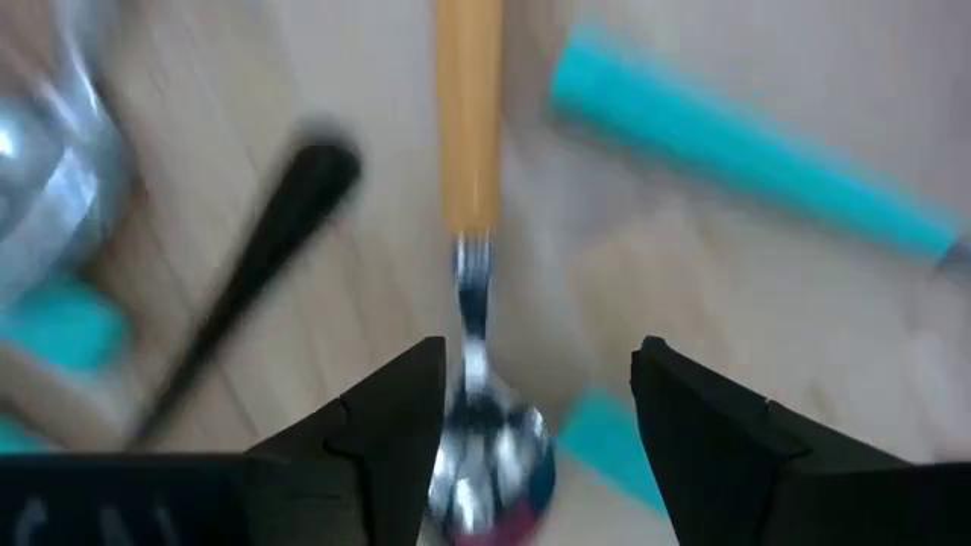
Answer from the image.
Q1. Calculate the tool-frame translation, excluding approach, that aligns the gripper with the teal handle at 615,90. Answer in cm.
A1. 1.9 centimetres right and 5.6 centimetres up

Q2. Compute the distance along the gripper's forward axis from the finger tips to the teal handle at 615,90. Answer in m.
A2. 0.030 metres

